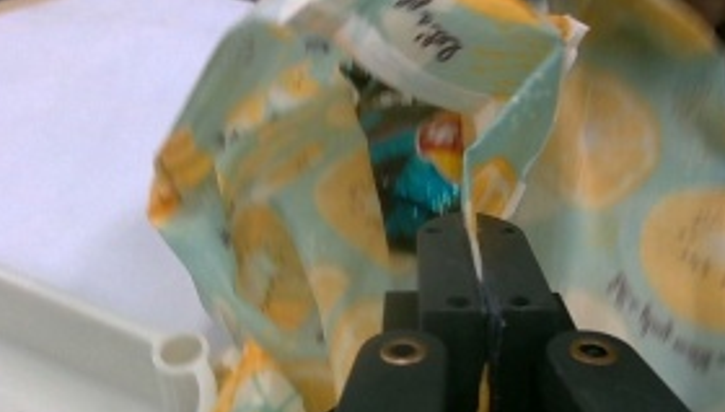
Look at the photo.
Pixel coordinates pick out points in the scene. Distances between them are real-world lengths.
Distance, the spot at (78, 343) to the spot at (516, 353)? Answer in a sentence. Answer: The distance separating the spot at (78, 343) and the spot at (516, 353) is roughly 17.0 centimeters.
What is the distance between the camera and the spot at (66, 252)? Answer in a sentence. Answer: The spot at (66, 252) has a depth from the camera of 26.1 centimeters.
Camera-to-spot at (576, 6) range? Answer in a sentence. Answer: Along the camera's viewing axis, the spot at (576, 6) is 17.2 centimeters out.
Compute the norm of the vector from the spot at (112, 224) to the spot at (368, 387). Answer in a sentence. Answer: The estimated distance from the spot at (368, 387) to the spot at (112, 224) is 24.5 centimeters.
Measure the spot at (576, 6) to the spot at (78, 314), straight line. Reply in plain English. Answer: Straight-line distance, the spot at (576, 6) to the spot at (78, 314): 18.6 centimeters.
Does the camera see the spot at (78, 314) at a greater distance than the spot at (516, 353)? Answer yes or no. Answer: Yes.
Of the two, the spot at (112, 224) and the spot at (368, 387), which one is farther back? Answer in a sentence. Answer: Out of the spot at (112, 224) and the spot at (368, 387), the one further from the camera is the spot at (112, 224).
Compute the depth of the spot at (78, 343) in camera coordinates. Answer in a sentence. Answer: The camera is separated from the spot at (78, 343) by 19.6 centimeters.
